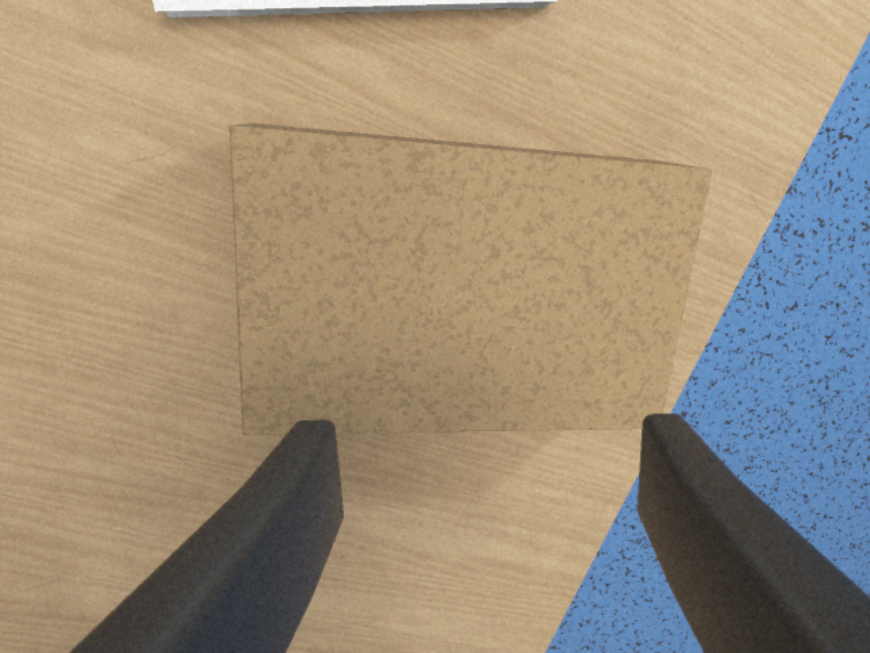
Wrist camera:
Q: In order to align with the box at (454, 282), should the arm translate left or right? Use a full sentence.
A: The side of the gripper that the box is on is the left.
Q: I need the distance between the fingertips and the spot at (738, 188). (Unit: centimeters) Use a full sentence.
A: The distance separating the spot at (738, 188) from the fingertips is 22.8 cm.
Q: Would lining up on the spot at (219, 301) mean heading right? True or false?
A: False.
